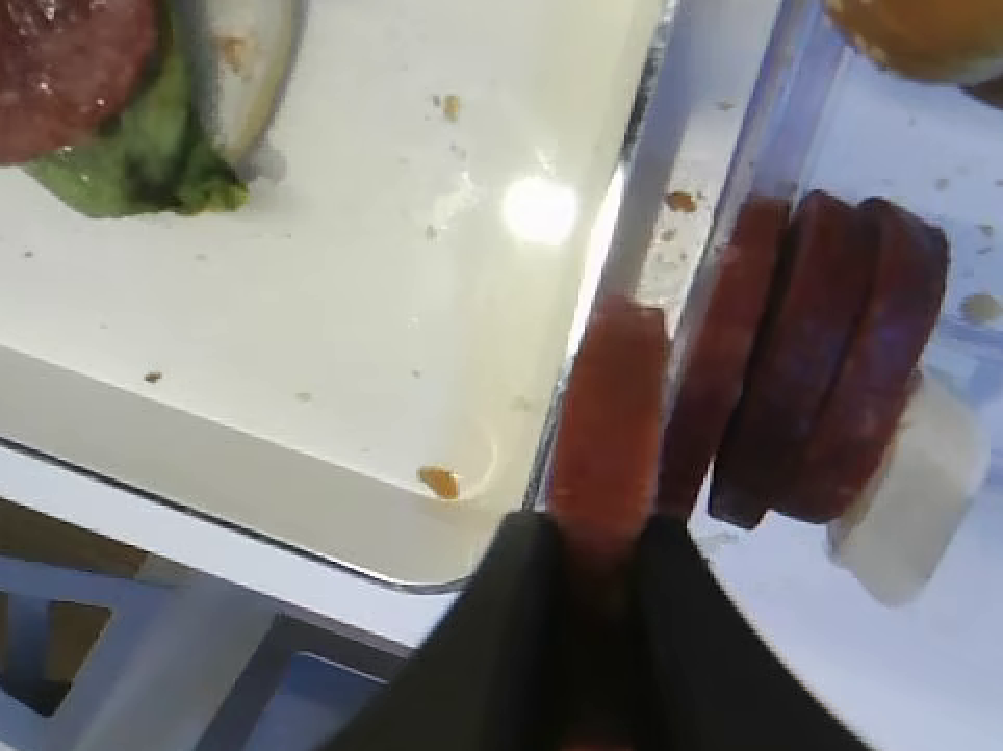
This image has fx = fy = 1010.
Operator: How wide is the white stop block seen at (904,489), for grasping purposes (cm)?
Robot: about 1.6 cm
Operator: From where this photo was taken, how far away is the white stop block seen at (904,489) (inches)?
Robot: about 6.7 in
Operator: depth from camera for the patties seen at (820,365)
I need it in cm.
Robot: about 16.0 cm
